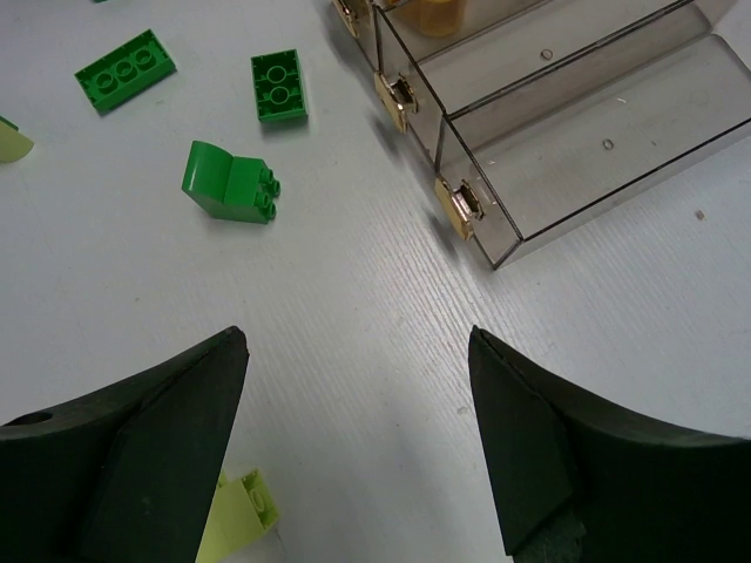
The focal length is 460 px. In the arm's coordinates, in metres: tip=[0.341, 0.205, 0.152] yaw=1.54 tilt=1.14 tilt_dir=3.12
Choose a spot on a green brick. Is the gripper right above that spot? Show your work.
Green brick: pixel (136, 65)
Spot straight below the gripper: (372, 372)
Gap right in the picture ~ -0.173 m
Gap up in the picture ~ 0.219 m
Picture right, in the arm's axes = (cos(yaw), sin(yaw)) = (cos(1.54), sin(1.54)) = (0.031, 1.000)
Picture up, in the arm's axes = (-sin(yaw), cos(yaw)) = (-1.000, 0.031)
Move = gap right * picture right + gap up * picture up = -0.173 * (0.031, 1.000) + 0.219 * (-1.000, 0.031) = (-0.224, -0.166) m
New position = tip + move = (0.341, 0.205) + (-0.224, -0.166) = (0.117, 0.039) m
Distance to move = sqrt((-0.224)**2 + (-0.166)**2) = 0.279 m
Lined up (within 0.02 m)? 0.279 >= 0.02, so no
